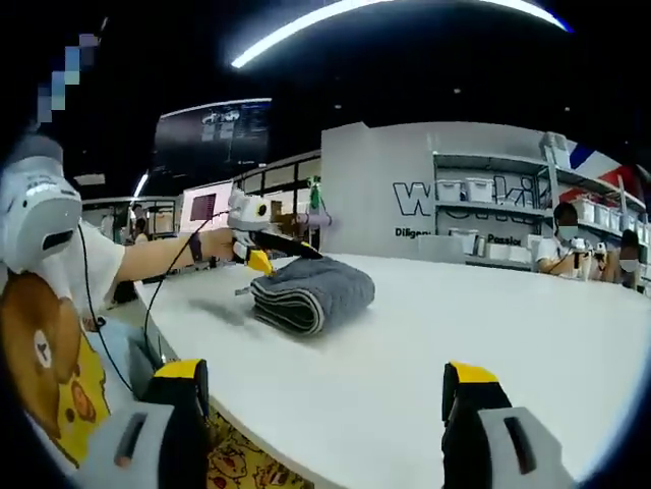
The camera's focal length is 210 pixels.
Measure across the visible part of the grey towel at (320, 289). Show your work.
Physical size ≈ 19.7 cm
Endpoints: (260, 319), (359, 271)
Size in pixels = √((359 − 260)² + (319 − 271)²) = 110 px
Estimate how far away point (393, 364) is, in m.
0.23
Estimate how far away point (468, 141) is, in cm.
211.6
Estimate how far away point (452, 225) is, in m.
2.38
